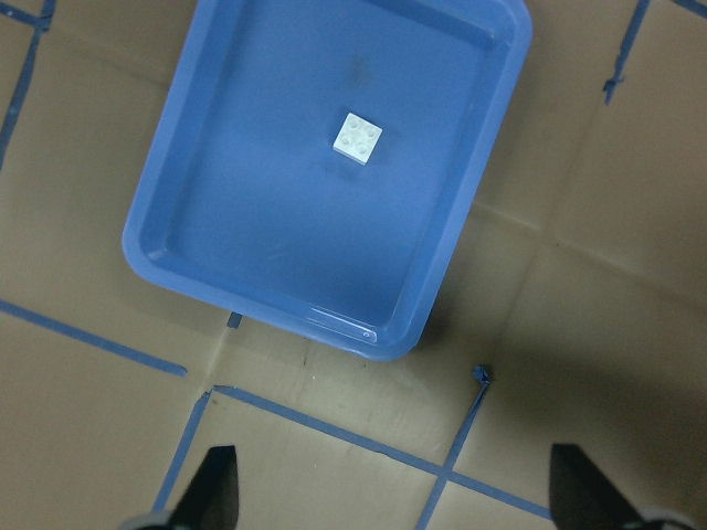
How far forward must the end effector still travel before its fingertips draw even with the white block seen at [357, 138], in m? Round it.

around 0.29 meters

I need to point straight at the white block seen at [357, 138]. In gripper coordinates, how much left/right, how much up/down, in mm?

14 millimeters to the left, then 134 millimeters up

